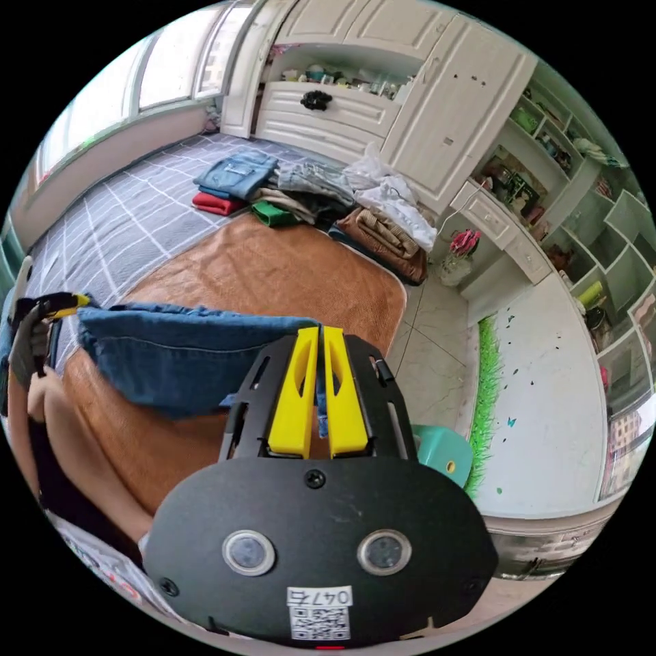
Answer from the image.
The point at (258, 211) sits 59.6 cm from the camera.
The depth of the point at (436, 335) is 136.4 cm.
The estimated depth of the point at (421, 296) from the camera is 151.8 cm.
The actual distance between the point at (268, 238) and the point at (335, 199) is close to 28.8 cm.
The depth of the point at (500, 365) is 101.0 cm.
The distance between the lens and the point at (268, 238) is 58.7 cm.
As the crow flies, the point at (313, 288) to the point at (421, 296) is 129.0 cm.
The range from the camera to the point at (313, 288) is 54.4 cm.
